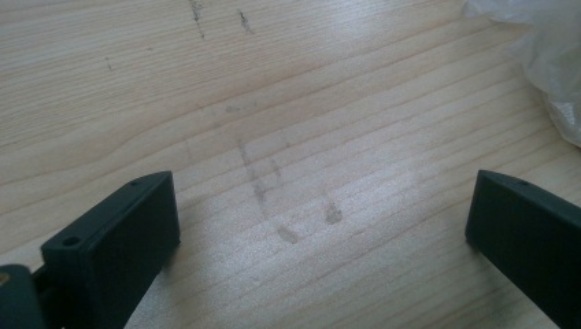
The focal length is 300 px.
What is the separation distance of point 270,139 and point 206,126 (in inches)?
1.06

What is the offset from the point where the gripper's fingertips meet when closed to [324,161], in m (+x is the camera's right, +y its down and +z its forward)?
(0.003, -0.009, 0.001)

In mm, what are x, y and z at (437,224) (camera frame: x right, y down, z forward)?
(52, 21, 104)

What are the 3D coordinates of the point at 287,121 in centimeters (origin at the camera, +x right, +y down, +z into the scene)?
(-0.2, -1.8, 12.2)

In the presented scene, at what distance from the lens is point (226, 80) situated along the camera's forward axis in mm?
130

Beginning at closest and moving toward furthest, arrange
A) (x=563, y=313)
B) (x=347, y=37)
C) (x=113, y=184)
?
(x=563, y=313) → (x=113, y=184) → (x=347, y=37)

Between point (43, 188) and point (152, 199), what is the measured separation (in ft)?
0.222

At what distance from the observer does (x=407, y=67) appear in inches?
5.25

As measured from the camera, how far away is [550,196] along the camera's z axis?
70 millimetres

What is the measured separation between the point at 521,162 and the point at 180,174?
5.16 inches

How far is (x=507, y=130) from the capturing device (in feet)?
0.393

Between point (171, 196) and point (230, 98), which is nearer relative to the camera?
point (171, 196)

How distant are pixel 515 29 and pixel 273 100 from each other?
0.408 feet

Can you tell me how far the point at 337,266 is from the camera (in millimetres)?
99

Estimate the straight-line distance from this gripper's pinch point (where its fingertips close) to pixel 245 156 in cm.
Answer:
2.9

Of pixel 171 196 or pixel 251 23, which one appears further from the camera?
pixel 251 23

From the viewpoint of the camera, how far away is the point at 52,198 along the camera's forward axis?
0.355 ft

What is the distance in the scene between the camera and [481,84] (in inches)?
5.10

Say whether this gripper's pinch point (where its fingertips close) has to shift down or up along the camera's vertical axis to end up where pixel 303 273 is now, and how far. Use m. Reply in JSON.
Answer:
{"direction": "down", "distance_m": 0.028}

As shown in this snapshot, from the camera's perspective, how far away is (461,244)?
0.333 ft

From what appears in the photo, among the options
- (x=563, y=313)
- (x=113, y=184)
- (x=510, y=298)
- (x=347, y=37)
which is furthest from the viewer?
(x=347, y=37)

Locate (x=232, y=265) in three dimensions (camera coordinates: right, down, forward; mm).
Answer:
(-20, 33, 99)

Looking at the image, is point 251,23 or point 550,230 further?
point 251,23

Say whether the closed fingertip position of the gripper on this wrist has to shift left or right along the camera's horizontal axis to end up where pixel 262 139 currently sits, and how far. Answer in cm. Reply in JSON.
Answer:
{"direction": "left", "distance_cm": 2.1}

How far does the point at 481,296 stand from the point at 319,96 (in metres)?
0.092

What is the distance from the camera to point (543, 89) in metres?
0.124

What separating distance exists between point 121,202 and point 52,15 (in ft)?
0.455
